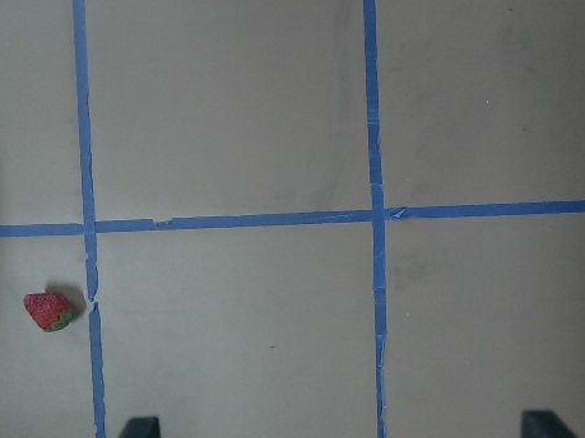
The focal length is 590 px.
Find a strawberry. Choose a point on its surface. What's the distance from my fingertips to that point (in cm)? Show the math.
Where the fingertips would meet: at (337, 428), depth ≈ 16.0 cm
Strawberry: at (51, 308), depth ≈ 47.8 cm
Ahead = object depth - fingertip depth = 47.8 - 16.0 = 31.8 cm
Right of the fingertips ≈ -20.7 cm
Down from the fingertips ≈ 1.8 cm
Straight-line distance = √(ahead² + right² + down²) = √(31.8² + (-20.7)² + 1.8²) = 38.0 cm
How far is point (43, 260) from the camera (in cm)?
50.4
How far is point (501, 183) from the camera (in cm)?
48.8
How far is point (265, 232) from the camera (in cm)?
49.7
